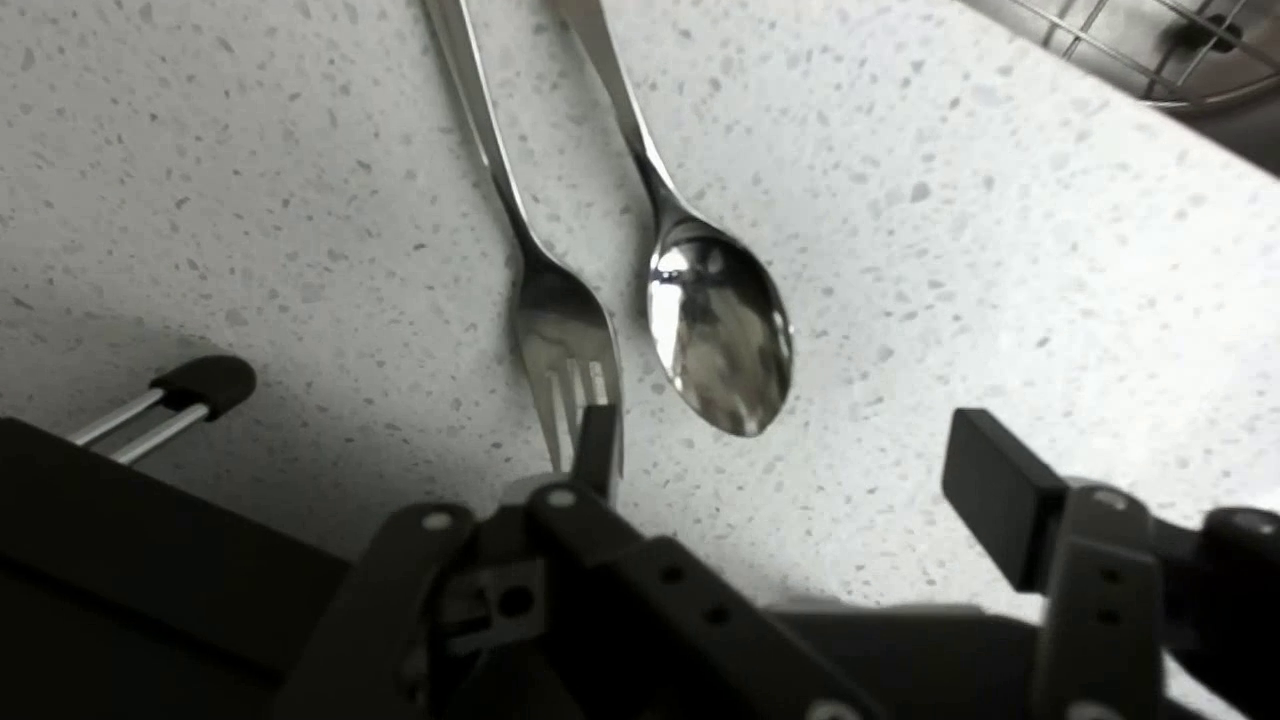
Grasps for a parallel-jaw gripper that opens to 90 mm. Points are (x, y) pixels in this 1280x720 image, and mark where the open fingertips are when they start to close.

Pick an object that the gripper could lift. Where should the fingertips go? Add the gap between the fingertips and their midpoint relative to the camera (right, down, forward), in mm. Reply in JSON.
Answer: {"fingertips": [[618, 353], [831, 294]], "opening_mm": 55, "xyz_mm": [19, -10, 183]}

